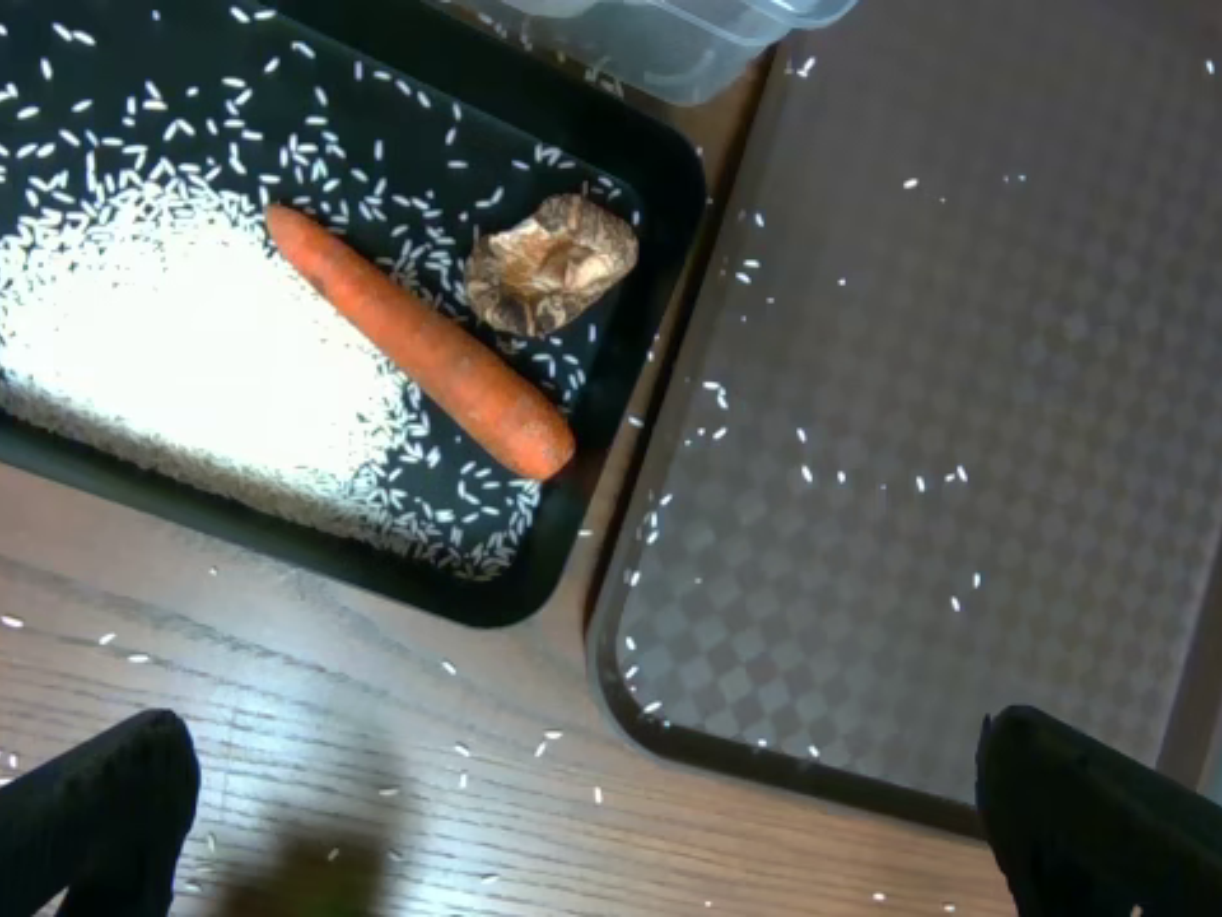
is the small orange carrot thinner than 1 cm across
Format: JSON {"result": false}
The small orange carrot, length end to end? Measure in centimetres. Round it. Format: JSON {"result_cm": 13}
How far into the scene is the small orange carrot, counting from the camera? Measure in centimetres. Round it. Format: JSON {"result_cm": 29}
